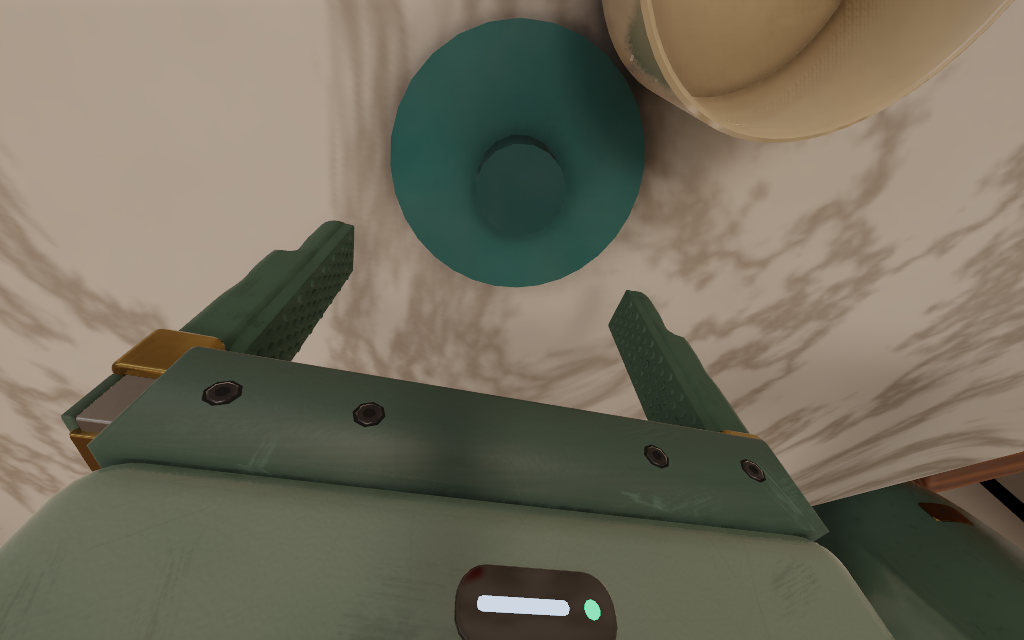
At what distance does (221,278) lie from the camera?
0.195 meters

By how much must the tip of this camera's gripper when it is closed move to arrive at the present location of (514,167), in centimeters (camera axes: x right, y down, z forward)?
(0.8, -4.2, -1.2)

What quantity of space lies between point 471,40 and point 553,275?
0.103 m

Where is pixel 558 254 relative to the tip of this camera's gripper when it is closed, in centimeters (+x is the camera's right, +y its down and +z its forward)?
(3.1, -1.6, 3.1)

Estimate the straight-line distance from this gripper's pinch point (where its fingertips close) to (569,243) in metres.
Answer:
0.050

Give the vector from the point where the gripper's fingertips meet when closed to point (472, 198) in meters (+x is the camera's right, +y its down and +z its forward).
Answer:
(-0.010, -0.038, 0.013)

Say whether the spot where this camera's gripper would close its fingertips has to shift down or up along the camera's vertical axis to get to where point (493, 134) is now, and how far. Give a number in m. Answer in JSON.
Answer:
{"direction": "up", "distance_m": 0.059}

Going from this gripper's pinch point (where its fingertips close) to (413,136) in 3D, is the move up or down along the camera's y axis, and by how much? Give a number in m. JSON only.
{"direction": "up", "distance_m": 0.058}

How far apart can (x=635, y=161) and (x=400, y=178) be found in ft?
0.335

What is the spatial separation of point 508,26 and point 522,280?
10.4cm

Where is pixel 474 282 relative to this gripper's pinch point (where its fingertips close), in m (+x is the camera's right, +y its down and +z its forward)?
(-0.013, -0.004, 0.049)

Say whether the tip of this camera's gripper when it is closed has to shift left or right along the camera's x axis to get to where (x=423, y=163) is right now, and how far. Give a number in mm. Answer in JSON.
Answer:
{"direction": "left", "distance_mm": 30}

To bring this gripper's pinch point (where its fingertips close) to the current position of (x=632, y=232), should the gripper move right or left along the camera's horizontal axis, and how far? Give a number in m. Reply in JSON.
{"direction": "right", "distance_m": 0.069}

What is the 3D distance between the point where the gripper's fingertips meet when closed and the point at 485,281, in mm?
39

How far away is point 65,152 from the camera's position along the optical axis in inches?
6.19

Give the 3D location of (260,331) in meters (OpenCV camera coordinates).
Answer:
(-0.057, 0.003, 0.082)

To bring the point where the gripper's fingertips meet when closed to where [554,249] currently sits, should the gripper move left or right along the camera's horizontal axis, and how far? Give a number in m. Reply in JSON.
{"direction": "right", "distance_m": 0.028}

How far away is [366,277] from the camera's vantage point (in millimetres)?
197

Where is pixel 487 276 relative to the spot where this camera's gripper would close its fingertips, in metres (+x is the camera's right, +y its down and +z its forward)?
(-0.005, -0.006, 0.037)

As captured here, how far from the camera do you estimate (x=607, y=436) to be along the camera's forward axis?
67 mm
